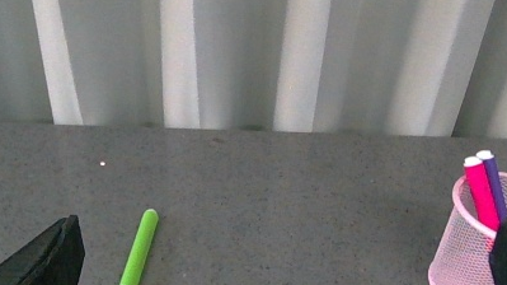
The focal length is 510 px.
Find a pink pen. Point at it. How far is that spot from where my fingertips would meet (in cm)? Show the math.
Where the fingertips would meet: pixel (280, 238), depth ≈ 10.2 cm
Pink pen: pixel (474, 168), depth ≈ 38.7 cm
Forward = object depth − fingertip depth = 38.7 − 10.2 = 28.5 cm
Right of the fingertips ≈ 17.4 cm
Down from the fingertips ≈ 0.7 cm
Total distance = √(forward² + right² + down²) = √(28.5² + 17.4² + 0.7²) = 33.4 cm
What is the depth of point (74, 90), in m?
0.626
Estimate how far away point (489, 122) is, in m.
0.700
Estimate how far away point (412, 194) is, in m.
0.569
